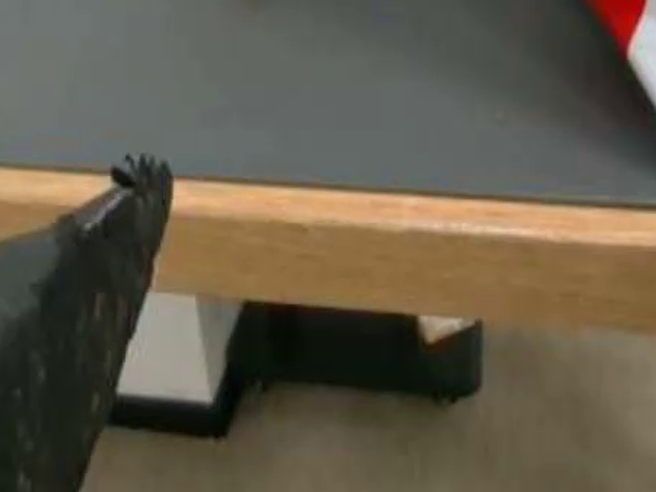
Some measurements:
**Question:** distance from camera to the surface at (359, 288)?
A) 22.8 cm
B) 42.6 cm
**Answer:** A

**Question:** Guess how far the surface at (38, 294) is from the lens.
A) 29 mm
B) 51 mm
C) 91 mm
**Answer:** C

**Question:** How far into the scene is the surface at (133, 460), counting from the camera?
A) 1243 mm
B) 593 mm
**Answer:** A

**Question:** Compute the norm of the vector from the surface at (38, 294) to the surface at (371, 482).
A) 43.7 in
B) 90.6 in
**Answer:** A

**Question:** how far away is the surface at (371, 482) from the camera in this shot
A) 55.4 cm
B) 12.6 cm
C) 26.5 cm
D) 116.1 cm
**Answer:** D

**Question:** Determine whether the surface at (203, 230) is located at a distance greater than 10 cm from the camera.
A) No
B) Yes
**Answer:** B

